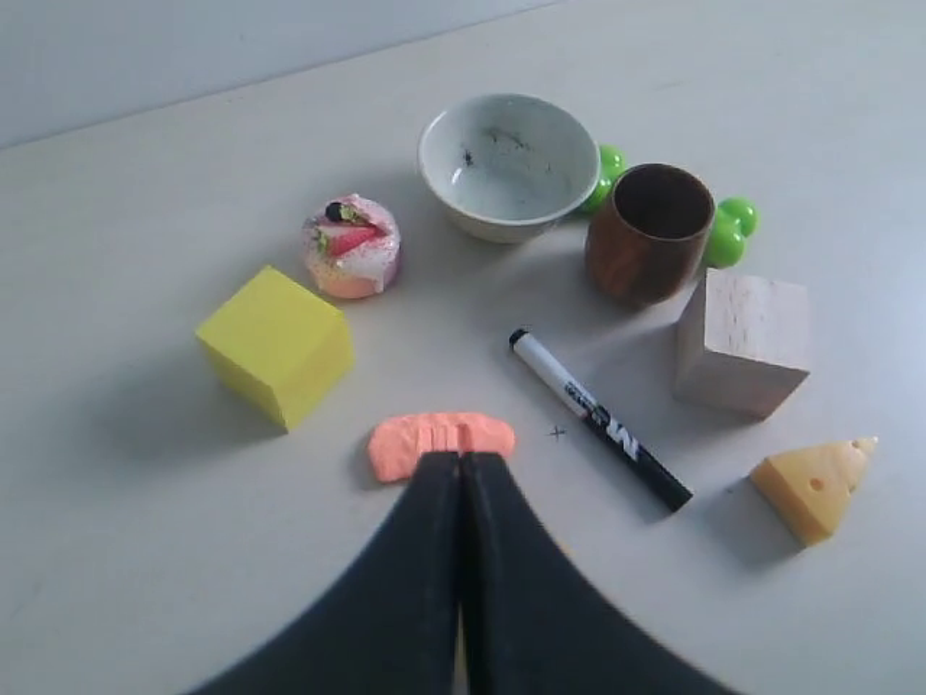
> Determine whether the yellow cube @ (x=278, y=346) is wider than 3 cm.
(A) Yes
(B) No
A
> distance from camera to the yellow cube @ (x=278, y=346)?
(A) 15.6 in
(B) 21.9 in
A
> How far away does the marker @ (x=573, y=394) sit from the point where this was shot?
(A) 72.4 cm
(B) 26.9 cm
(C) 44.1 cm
C
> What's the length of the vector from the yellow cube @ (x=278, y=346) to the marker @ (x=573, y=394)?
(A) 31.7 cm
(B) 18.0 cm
B
